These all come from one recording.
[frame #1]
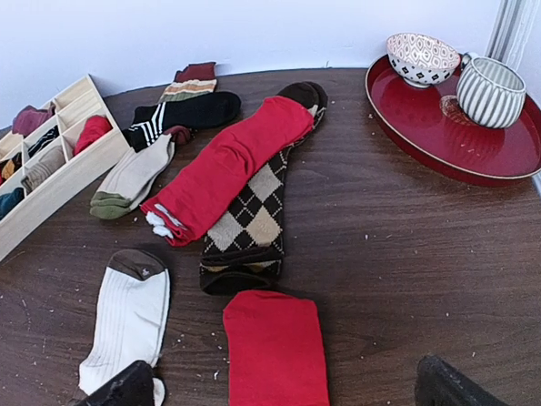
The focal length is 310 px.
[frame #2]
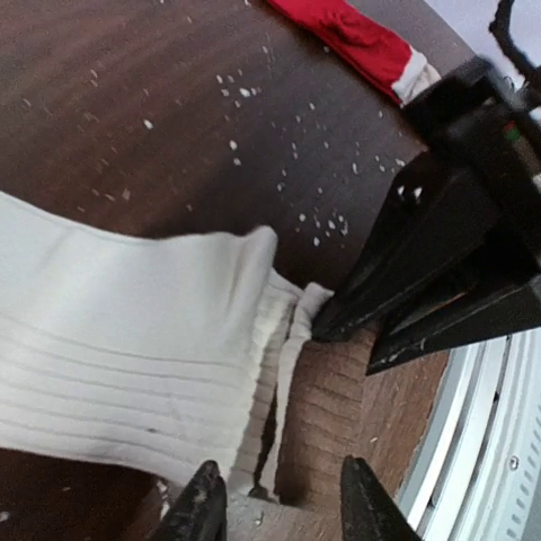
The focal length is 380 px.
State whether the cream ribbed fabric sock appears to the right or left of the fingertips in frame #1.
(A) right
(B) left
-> (B) left
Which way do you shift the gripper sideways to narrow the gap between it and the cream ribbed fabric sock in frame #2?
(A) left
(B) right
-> (A) left
